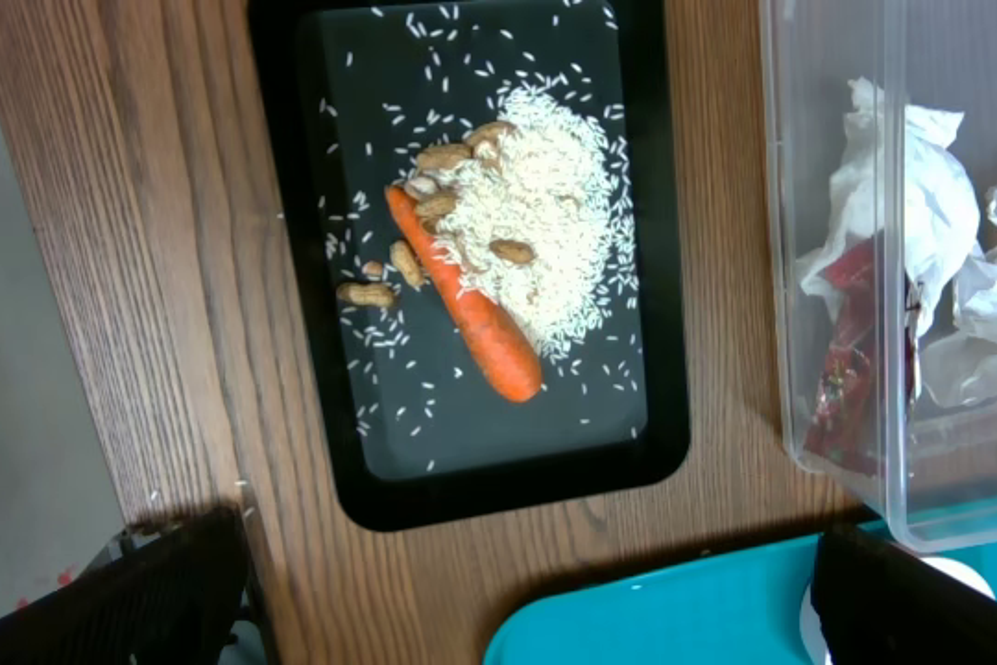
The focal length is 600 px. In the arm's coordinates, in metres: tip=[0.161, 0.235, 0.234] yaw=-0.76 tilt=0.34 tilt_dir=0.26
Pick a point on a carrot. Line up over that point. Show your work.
Carrot: at (503, 353)
Spot straight below the gripper: (450, 325)
Error right in the image ≈ 0.026 m
Error up in the image ≈ -0.011 m
Image right, in the arm's axes = (cos(yaw), sin(yaw)) = (cos(-0.76), sin(-0.76)) = (0.725, -0.689)
Image up, in the arm's axes = (-sin(yaw), cos(yaw)) = (0.689, 0.725)
Move = error right × image right + error up × image up = 0.026 × (0.725, -0.689) + (-0.011) × (0.689, 0.725) = (0.011, -0.026) m
Goal = tip + move = (0.161, 0.235) + (0.011, -0.026) = (0.172, 0.209) m
Length of the move = √(0.011² + (-0.026)²) = 0.028 m
Already lined up (within 0.02 m)? 0.028 ≥ 0.02, so no
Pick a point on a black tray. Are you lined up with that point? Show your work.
Black tray: at (499, 455)
Spot straight below the gripper: (450, 325)
Error right in the image ≈ 0.027 m
Error up in the image ≈ -0.076 m
Image right, in the arm's axes = (cos(yaw), sin(yaw)) = (cos(-0.76), sin(-0.76)) = (0.725, -0.689)
Image up, in the arm's axes = (-sin(yaw), cos(yaw)) = (0.689, 0.725)
Move = error right × image right + error up × image up = 0.027 × (0.725, -0.689) + (-0.076) × (0.689, 0.725) = (-0.033, -0.074) m
Goal = tip + move = (0.161, 0.235) + (-0.033, -0.074) = (0.128, 0.161) m
Length of the move = √((-0.033)² + (-0.074)²) = 0.081 m
Lined up (within 0.02 m)? 0.081 ≥ 0.02, so no
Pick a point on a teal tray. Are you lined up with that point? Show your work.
Teal tray: at (708, 610)
Spot straight below the gripper: (450, 325)
Error right in the image ≈ 0.164 m
Error up in the image ≈ -0.192 m
Image right, in the arm's axes = (cos(yaw), sin(yaw)) = (cos(-0.76), sin(-0.76)) = (0.725, -0.689)
Image up, in the arm's axes = (-sin(yaw), cos(yaw)) = (0.689, 0.725)
Move = error right × image right + error up × image up = 0.164 × (0.725, -0.689) + (-0.192) × (0.689, 0.725) = (-0.013, -0.252) m
Goal = tip + move = (0.161, 0.235) + (-0.013, -0.252) = (0.148, -0.017) m
Length of the move = √((-0.013)² + (-0.252)²) = 0.252 m
Lined up (within 0.02 m)? 0.252 ≥ 0.02, so no
